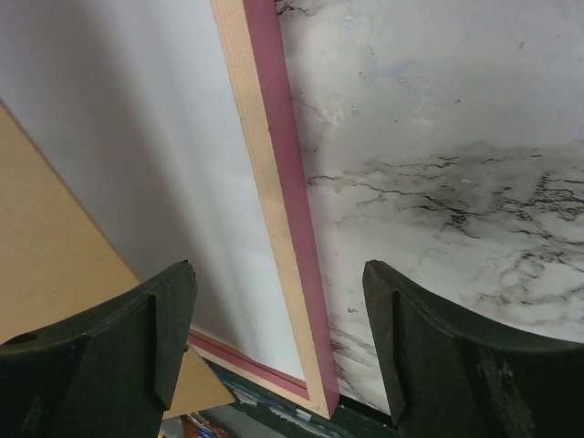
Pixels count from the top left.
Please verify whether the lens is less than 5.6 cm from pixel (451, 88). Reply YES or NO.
NO
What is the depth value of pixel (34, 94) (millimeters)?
Roughly 276 mm
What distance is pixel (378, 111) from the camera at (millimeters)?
Roughly 143 mm
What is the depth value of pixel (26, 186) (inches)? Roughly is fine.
Roughly 6 in
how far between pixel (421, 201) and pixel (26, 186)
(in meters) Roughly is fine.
Roughly 0.17 m
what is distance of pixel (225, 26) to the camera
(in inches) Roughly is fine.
Roughly 6 in
